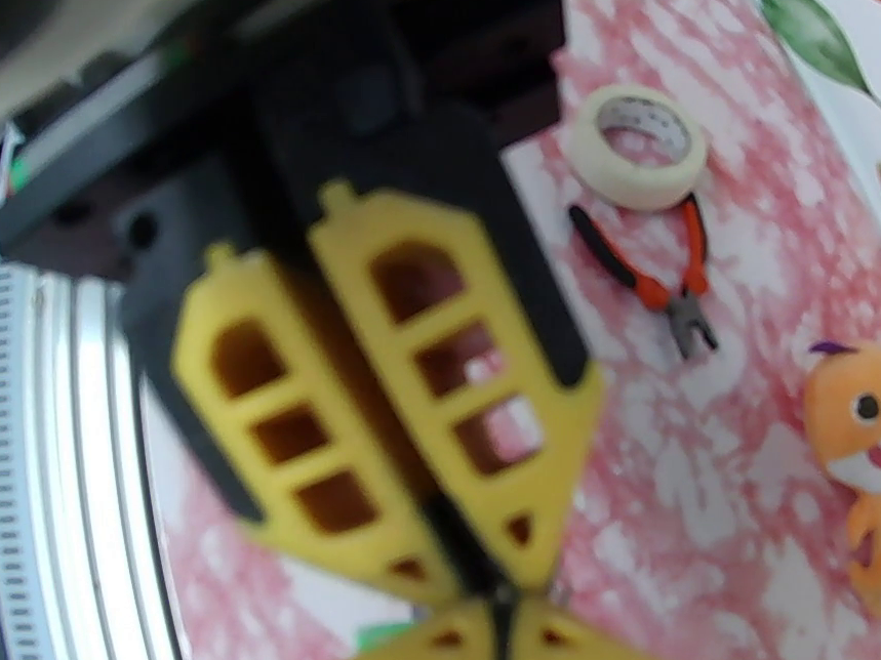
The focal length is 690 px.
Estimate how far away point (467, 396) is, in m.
0.088
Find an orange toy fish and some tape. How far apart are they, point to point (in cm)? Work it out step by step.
Orange toy fish: pixel (867, 400), depth ≈ 44.9 cm
Tape: pixel (644, 189), depth ≈ 54.0 cm
Difference in the image plane ≈ 22.4 cm
Depth difference = 54.0 - 44.9 = 9.1 cm
Distance = √(difference in the image plane² + depth difference²) = √(22.4² + 9.1²) = 24.2 cm
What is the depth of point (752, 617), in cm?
44.6
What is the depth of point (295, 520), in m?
0.089
